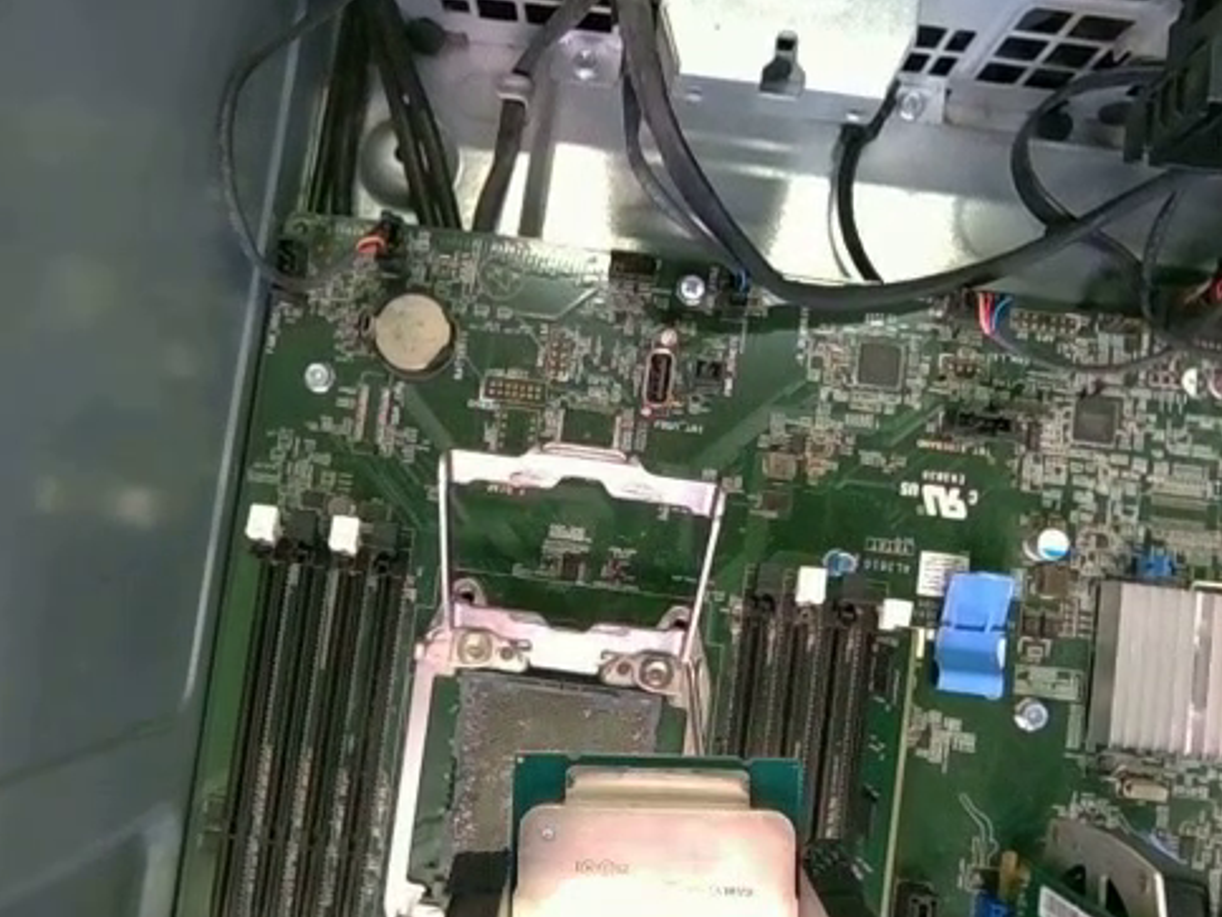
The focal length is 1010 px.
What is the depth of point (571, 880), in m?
0.15
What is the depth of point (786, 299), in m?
0.25
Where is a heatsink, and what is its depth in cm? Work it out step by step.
Position in the image: (1192, 663)
Edges: (1182, 755), (1200, 592)
Size in the image = √((1200 − 1182)² + (755 − 592)²) = 164 px
True size ≈ 4.0 cm
Distance from the camera = focal length × true size ÷ size in the image = 1010 × 4.0 ÷ 164 = 24.6 cm
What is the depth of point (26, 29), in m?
0.14
